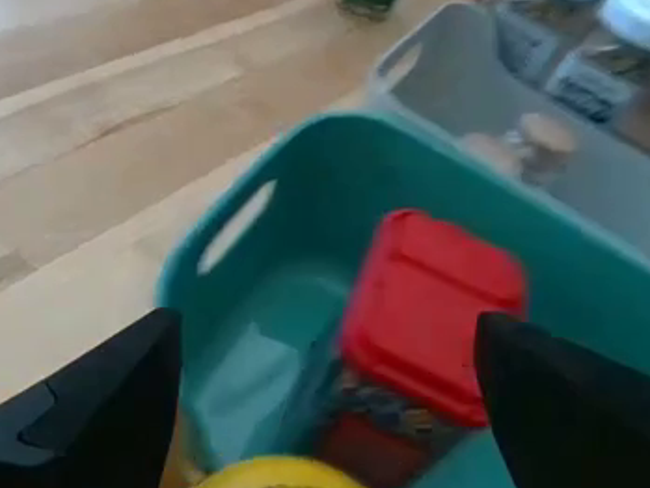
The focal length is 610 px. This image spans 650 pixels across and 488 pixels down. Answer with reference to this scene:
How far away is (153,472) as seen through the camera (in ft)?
0.286

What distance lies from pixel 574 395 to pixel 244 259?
15.6 cm

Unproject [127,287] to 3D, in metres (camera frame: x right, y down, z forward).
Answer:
(-0.081, 0.018, 0.240)

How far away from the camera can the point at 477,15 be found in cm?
33.9

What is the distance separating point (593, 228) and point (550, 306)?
0.035 meters

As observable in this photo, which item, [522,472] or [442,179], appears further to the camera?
[442,179]

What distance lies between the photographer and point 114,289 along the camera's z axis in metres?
0.237

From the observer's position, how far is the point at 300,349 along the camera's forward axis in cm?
24.8

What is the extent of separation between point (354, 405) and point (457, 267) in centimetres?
5.3

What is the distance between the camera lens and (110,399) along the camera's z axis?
0.225 ft

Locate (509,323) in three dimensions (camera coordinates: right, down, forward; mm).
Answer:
(29, 13, 101)

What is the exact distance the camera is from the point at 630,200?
369 mm

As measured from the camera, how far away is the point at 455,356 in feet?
0.537

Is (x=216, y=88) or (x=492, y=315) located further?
(x=216, y=88)

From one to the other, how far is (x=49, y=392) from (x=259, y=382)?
16.8cm

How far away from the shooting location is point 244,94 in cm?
35.1

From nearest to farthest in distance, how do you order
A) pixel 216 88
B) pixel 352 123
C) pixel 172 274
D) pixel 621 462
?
1. pixel 621 462
2. pixel 172 274
3. pixel 352 123
4. pixel 216 88

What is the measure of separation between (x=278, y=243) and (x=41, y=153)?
0.394 ft

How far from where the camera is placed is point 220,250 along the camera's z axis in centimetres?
20.5

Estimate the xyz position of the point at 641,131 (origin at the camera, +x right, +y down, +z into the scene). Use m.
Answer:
(0.189, -0.068, 0.383)

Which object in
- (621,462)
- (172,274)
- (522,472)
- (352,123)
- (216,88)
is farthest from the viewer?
(216,88)

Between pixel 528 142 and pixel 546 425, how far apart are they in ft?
0.812

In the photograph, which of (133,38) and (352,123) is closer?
(352,123)
